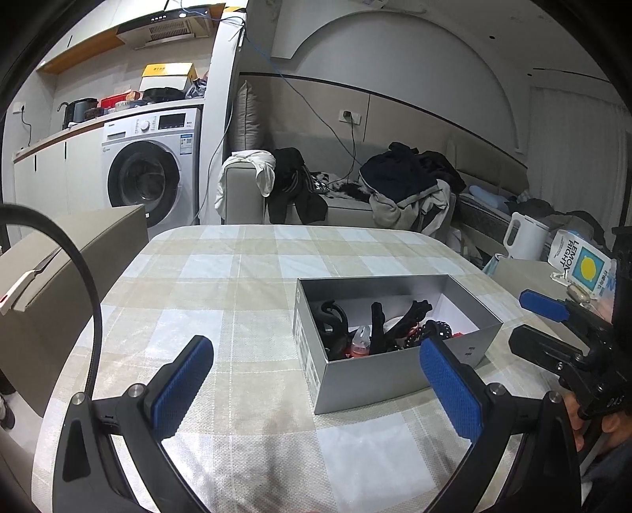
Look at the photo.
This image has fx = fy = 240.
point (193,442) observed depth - 12.1 centimetres
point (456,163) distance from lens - 187.2 centimetres
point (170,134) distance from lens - 93.2 centimetres
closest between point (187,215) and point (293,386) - Point (293,386)
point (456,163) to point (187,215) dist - 225.7 centimetres
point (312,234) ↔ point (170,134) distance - 104.4 centimetres
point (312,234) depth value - 50.7 centimetres
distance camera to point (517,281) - 37.0 centimetres
